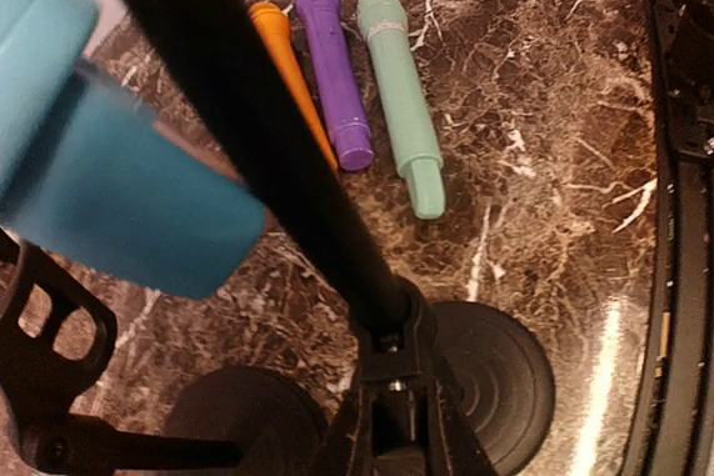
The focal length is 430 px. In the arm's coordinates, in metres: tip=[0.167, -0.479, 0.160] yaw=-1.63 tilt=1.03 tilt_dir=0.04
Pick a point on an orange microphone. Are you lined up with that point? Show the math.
Orange microphone: at (276, 26)
Going straight down, the gripper lands at: (446, 422)
Error right in the image ≈ -0.125 m
Error up in the image ≈ 0.321 m
Image right, in the arm's axes = (cos(yaw), sin(yaw)) = (cos(-1.63), sin(-1.63)) = (-0.059, -0.998)
Image up, in the arm's axes = (-sin(yaw), cos(yaw)) = (0.998, -0.059)
Move = error right * image right + error up * image up = -0.125 * (-0.059, -0.998) + 0.321 * (0.998, -0.059) = (0.328, 0.106) m
Target = tip + move = (0.167, -0.479) + (0.328, 0.106) = (0.495, -0.373) m
Length of the move = sqrt(0.328^2 + 0.106^2) = 0.345 m
Lined up (within 0.02 m)? 0.345 >= 0.02, so no
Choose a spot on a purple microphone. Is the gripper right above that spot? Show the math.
Purple microphone: at (318, 1)
Going straight down, the gripper lands at: (446, 422)
Error right in the image ≈ -0.088 m
Error up in the image ≈ 0.349 m
Image right, in the arm's axes = (cos(yaw), sin(yaw)) = (cos(-1.63), sin(-1.63)) = (-0.059, -0.998)
Image up, in the arm's axes = (-sin(yaw), cos(yaw)) = (0.998, -0.059)
Move = error right * image right + error up * image up = -0.088 * (-0.059, -0.998) + 0.349 * (0.998, -0.059) = (0.353, 0.067) m
Target = tip + move = (0.167, -0.479) + (0.353, 0.067) = (0.520, -0.412) m
Length of the move = sqrt(0.353^2 + 0.067^2) = 0.359 m
Lined up (within 0.02 m)? 0.359 >= 0.02, so no
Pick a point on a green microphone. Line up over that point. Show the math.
Green microphone: at (382, 14)
Going straight down, the gripper lands at: (446, 422)
Error right in the image ≈ -0.026 m
Error up in the image ≈ 0.311 m
Image right, in the arm's axes = (cos(yaw), sin(yaw)) = (cos(-1.63), sin(-1.63)) = (-0.059, -0.998)
Image up, in the arm's axes = (-sin(yaw), cos(yaw)) = (0.998, -0.059)
Move = error right * image right + error up * image up = -0.026 * (-0.059, -0.998) + 0.311 * (0.998, -0.059) = (0.312, 0.008) m
Target = tip + move = (0.167, -0.479) + (0.312, 0.008) = (0.479, -0.471) m
Length of the move = sqrt(0.312^2 + 0.008^2) = 0.312 m
Lined up already (within 0.02 m)? 0.312 >= 0.02, so no
